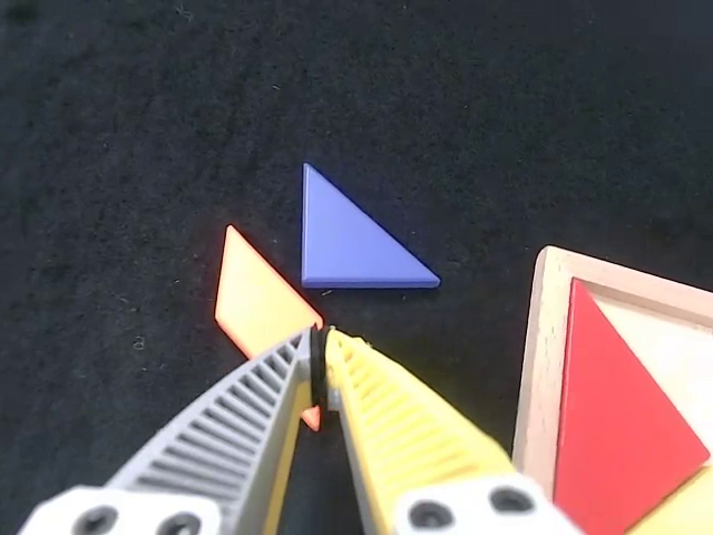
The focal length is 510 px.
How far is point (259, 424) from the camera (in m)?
0.095
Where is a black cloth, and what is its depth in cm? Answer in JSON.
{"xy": [113, 112], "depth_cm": 21.0}
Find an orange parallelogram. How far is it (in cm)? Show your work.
Location: (254, 292)
Edges: (222, 327), (278, 273)
Apparent size = sqrt((278 - 222)^2 + (327 - 273)^2) = 78 px
Actual size: about 2.7 cm
Distance from the camera = focal length * actual size / apparent size = 510 * 2.7 / 78 = 17.7 cm
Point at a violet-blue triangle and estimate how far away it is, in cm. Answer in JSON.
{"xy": [351, 239], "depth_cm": 18.7}
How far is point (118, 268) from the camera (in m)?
0.184
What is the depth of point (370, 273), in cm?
18.2
